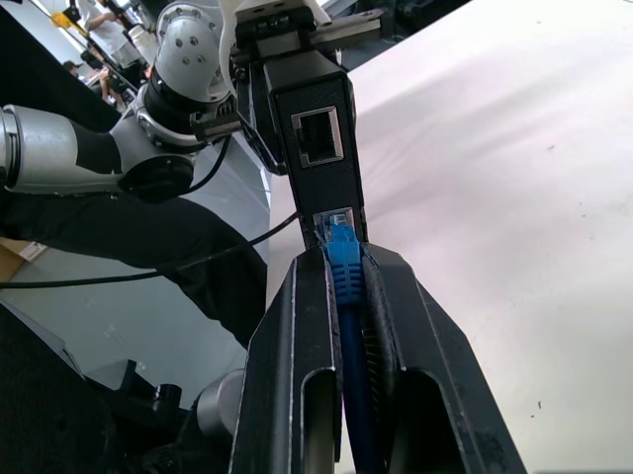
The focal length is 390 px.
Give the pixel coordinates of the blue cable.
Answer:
[343,272]

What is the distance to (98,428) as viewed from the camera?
0.952 ft

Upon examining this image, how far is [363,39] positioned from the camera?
0.168 m

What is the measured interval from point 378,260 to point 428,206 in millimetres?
246

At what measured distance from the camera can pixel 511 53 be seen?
1.278ft

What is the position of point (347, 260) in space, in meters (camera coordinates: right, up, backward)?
(0.008, -0.006, -0.089)

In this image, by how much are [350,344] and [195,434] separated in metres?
0.411

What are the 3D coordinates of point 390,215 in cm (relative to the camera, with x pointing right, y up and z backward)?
(6.8, 1.7, -33.3)

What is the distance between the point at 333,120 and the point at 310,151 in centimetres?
1.1

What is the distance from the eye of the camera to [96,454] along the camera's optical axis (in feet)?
0.907

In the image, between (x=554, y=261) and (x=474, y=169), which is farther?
(x=474, y=169)

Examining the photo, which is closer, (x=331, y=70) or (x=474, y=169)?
(x=331, y=70)

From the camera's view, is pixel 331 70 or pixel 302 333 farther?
pixel 331 70

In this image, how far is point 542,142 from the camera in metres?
0.288

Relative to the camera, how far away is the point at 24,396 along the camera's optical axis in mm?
238

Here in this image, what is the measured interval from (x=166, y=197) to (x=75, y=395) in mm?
167

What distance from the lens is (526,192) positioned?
267 mm

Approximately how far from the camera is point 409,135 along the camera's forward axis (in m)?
0.397
